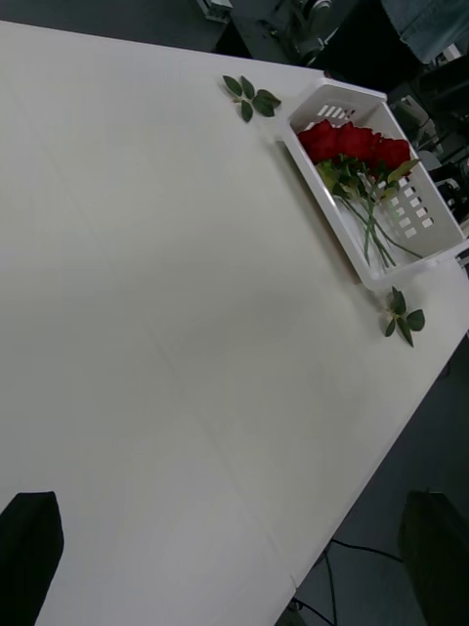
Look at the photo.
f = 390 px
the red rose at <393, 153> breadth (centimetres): 6
